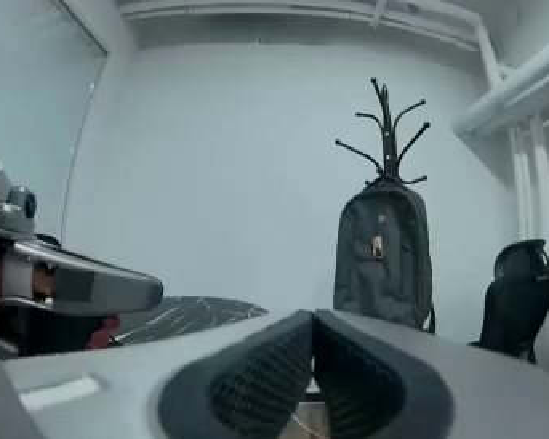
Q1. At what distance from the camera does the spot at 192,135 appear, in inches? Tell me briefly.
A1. The spot at 192,135 lies at roughly 63.3 in from the camera.

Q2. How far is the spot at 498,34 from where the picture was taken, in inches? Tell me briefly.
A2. The spot at 498,34 has a depth from the camera of 41.5 in.

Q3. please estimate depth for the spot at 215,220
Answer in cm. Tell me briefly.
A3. The z-distance from the camera to the spot at 215,220 is 156.4 cm.

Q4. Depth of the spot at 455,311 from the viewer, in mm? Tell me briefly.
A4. The z-distance from the camera to the spot at 455,311 is 1429 mm.

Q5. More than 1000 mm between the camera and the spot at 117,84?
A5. Yes.

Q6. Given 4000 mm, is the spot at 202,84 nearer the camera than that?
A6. Yes.

